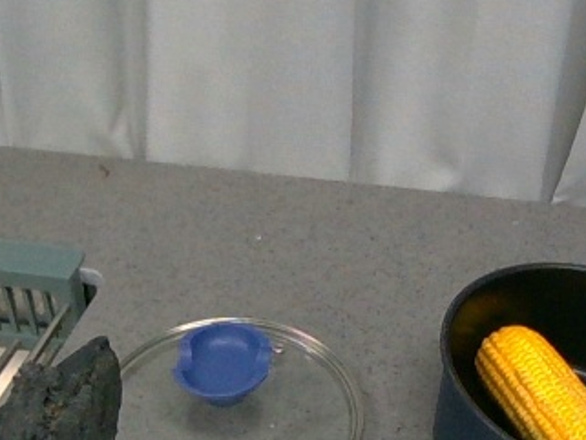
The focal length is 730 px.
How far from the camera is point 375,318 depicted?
550 millimetres

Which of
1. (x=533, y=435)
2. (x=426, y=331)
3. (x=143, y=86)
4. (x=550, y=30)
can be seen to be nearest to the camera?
(x=533, y=435)

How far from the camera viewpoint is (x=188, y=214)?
0.668 m

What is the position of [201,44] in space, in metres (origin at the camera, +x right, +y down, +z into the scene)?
(-0.082, -0.159, 0.674)

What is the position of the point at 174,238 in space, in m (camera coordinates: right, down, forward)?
(-0.101, 0.016, 0.638)

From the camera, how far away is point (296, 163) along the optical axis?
72.0cm

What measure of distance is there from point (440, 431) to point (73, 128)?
1.631ft

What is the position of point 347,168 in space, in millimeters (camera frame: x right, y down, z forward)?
(55, -50, 715)

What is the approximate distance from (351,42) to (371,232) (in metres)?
0.169

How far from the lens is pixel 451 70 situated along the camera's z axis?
0.647 metres

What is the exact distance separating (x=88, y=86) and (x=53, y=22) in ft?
0.218

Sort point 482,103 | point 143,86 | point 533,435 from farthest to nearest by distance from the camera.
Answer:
point 143,86
point 482,103
point 533,435

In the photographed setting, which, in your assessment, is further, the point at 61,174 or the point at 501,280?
the point at 61,174

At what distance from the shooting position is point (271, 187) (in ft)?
2.328

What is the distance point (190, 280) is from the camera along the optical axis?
589mm

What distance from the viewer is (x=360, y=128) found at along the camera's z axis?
70.0 cm

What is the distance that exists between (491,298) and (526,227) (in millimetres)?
235

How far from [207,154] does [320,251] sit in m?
0.182

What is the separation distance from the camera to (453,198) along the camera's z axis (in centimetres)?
69.9

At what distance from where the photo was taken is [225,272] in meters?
0.596

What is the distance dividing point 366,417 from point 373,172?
0.311 meters

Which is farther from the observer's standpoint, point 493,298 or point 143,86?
point 143,86
